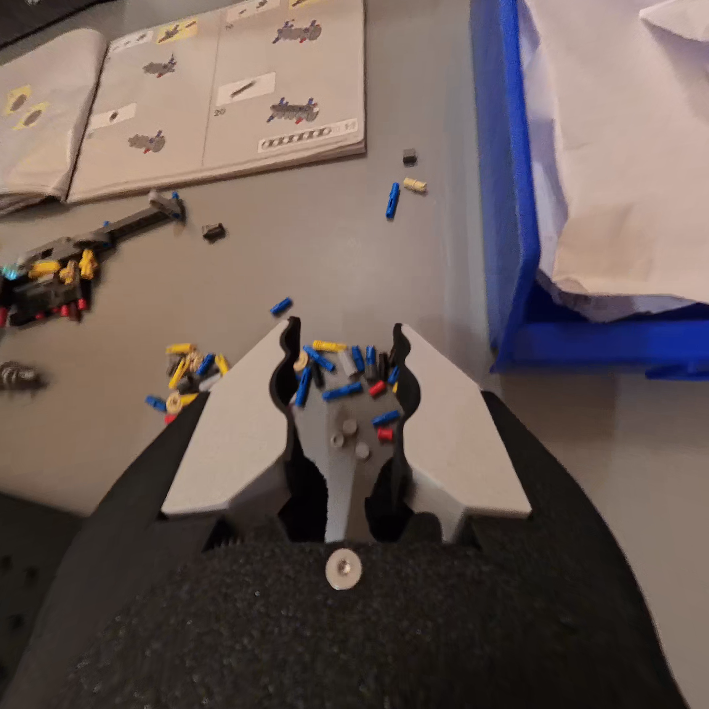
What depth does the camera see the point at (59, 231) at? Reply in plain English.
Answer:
I'd say 26.6 cm.
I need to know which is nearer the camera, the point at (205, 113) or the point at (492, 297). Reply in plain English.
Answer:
Going with the point at (492, 297).
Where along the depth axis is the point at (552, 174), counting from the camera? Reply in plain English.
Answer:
12.0 cm from the camera.
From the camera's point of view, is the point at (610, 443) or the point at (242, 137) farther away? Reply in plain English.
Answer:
The point at (242, 137) is deeper.
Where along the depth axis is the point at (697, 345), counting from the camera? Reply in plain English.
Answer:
It's about 11.0 cm away.
